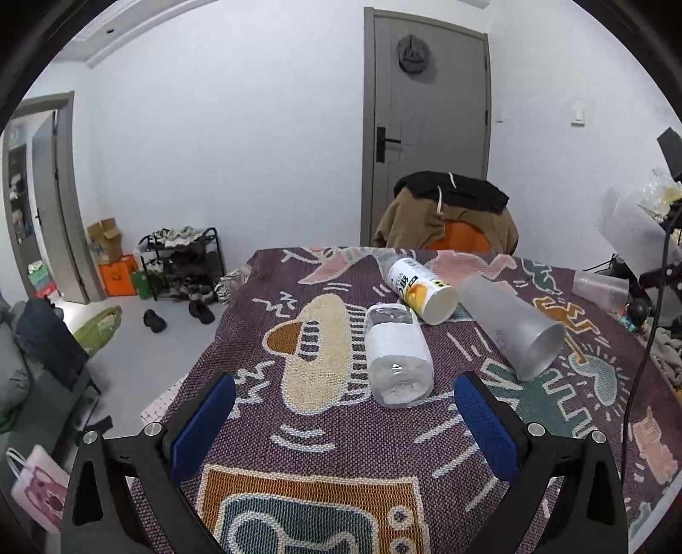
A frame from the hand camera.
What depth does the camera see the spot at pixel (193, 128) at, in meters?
Its depth is about 1.284 m.
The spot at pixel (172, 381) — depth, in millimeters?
The spot at pixel (172, 381) sits about 1107 mm away.
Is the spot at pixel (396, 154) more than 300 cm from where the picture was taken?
Nope.
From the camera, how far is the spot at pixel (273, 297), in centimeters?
41.1 cm from the camera.
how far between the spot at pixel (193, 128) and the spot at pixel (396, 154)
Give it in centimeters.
Close to 137.9 cm.
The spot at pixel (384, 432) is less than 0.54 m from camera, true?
Yep.
